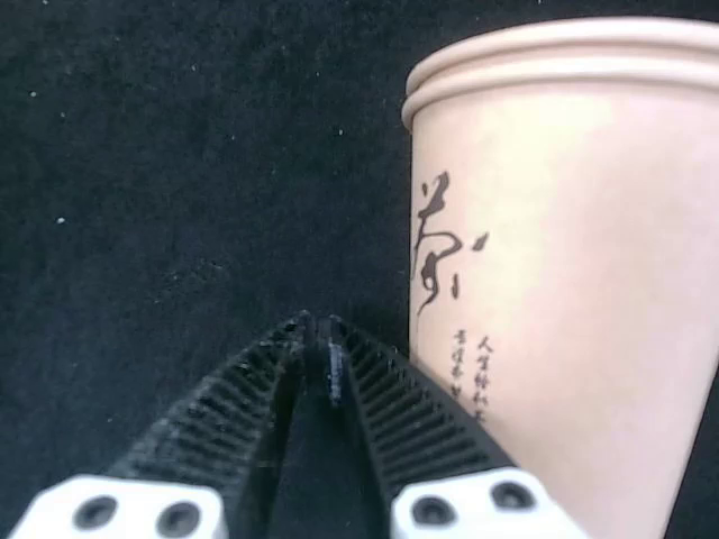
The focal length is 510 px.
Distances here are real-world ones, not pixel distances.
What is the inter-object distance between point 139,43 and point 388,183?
0.249 feet

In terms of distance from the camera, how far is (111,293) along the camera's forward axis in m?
0.13

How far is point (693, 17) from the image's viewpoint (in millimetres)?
151

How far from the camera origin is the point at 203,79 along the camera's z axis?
137 millimetres

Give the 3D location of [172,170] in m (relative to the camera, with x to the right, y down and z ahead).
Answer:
(-0.047, -0.024, 0.134)

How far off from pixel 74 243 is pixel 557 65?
0.12m

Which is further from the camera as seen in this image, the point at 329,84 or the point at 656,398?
the point at 329,84

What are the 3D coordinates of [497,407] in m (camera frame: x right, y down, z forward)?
(0.027, 0.027, 0.095)

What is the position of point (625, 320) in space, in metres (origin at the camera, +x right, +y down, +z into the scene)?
(0.045, 0.010, 0.085)

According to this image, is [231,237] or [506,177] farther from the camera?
[231,237]

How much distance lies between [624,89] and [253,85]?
93mm

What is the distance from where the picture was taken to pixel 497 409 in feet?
0.31

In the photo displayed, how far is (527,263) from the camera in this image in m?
0.09

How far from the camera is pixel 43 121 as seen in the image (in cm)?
13.3

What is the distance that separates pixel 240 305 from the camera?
133 mm

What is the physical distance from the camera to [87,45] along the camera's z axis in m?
0.14

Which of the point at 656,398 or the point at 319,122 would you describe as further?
the point at 319,122

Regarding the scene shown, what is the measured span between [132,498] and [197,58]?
0.359ft

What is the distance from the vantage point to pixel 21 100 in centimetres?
13.3

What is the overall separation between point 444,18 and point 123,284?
0.372 ft

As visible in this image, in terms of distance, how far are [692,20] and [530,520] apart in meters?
0.15
